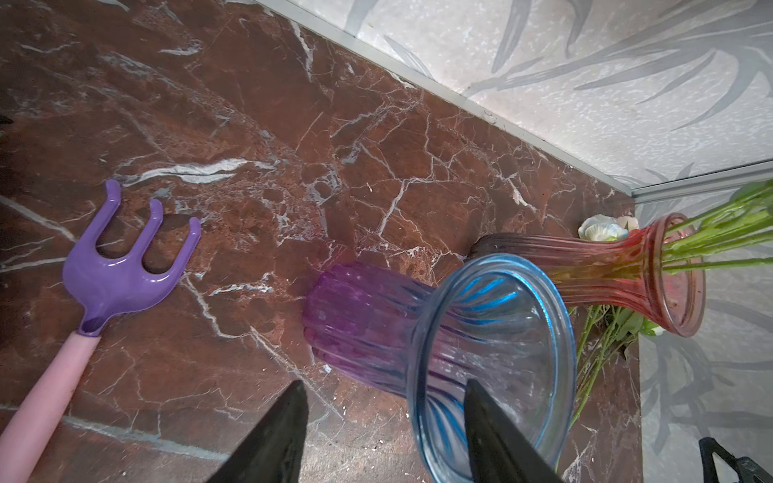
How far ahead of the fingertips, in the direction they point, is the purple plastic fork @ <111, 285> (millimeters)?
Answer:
116
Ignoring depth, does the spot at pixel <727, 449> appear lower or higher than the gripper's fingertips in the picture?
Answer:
lower
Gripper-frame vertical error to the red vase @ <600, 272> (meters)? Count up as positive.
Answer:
-0.056
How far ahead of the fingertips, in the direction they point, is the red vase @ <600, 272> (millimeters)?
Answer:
158
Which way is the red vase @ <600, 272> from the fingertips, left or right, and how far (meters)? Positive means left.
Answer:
-0.209
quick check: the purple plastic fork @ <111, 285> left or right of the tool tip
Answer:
left
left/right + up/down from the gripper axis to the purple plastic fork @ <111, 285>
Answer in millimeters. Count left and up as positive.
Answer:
219, -40
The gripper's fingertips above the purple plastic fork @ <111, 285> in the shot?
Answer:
no
